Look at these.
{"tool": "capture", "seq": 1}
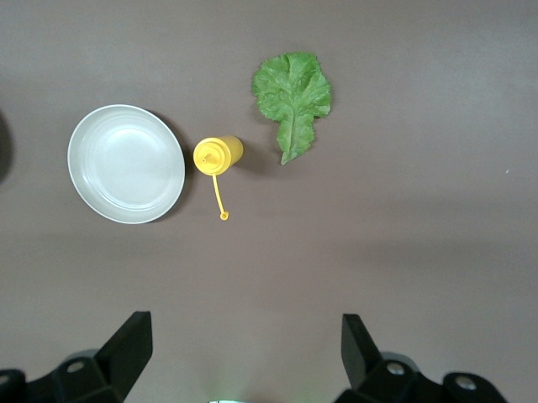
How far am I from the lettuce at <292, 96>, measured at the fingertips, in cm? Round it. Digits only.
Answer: 41
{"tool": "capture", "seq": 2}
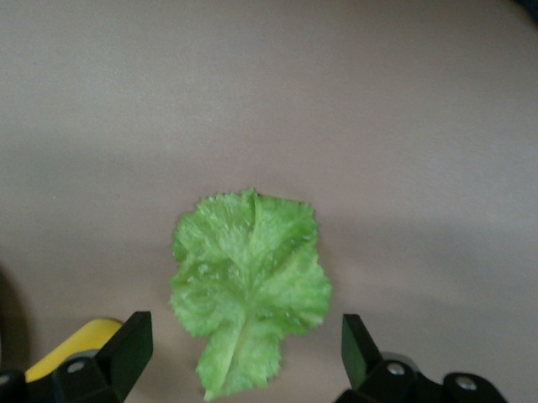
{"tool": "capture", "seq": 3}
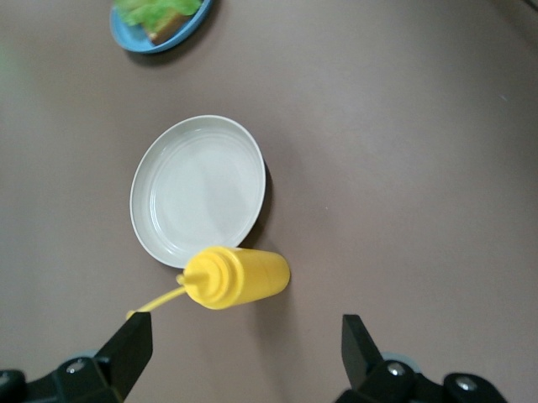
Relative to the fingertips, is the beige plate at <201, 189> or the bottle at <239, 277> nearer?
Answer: bottle
